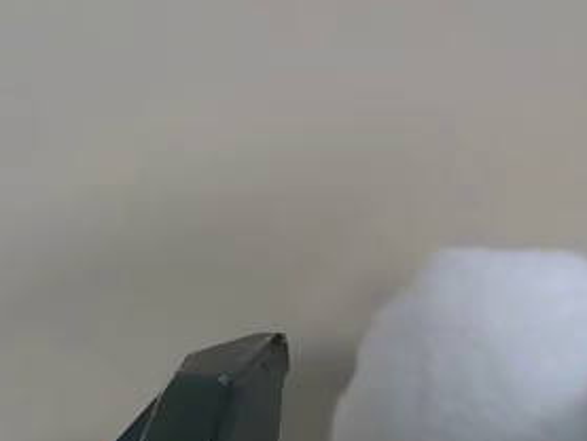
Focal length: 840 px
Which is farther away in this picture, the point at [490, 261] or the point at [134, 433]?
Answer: point at [490, 261]
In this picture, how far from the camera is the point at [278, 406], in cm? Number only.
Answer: 9.3
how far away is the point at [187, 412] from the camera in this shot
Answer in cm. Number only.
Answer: 7.5
